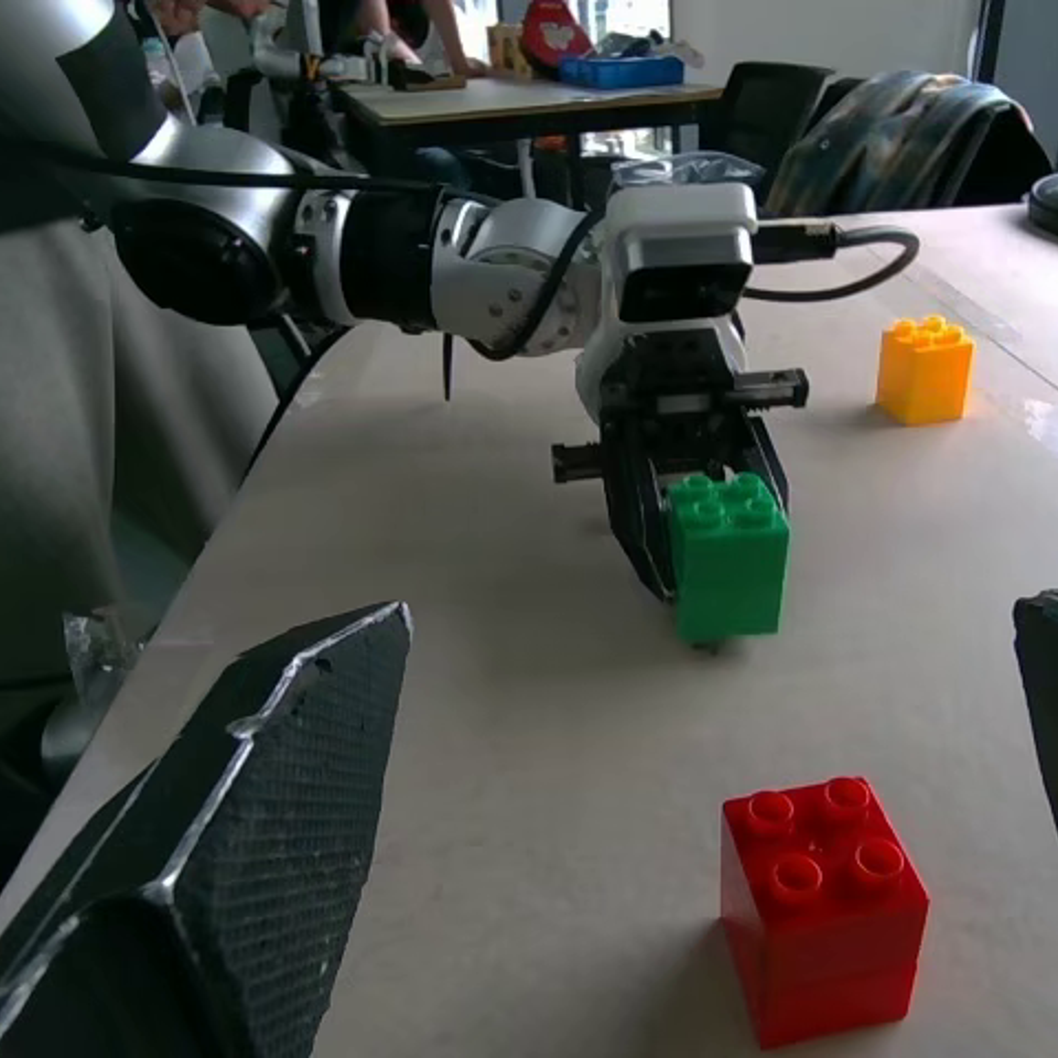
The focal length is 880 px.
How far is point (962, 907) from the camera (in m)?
0.191
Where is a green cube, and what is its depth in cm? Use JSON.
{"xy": [730, 534], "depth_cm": 24.3}
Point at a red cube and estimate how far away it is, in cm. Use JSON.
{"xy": [823, 891], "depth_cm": 15.6}
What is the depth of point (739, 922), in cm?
17.2
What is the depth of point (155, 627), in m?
0.295
